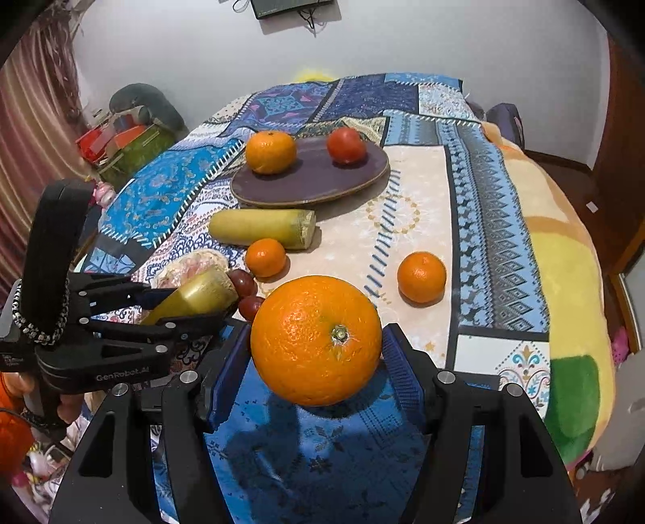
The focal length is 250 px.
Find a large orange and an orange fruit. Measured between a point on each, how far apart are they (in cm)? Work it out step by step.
Large orange: at (269, 151), depth ≈ 27.9 cm
Orange fruit: at (317, 330), depth ≈ 9.7 cm
Offset in the image plane ≈ 17.5 cm
Depth offset = 27.9 - 9.7 = 18.2 cm
Distance = √(offset in the image plane² + depth offset²) = √(17.5² + 18.2²) = 25.2 cm
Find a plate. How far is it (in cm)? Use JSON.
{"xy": [314, 179], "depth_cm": 29.0}
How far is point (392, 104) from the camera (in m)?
0.396
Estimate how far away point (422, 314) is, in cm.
16.5
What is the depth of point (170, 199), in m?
0.348
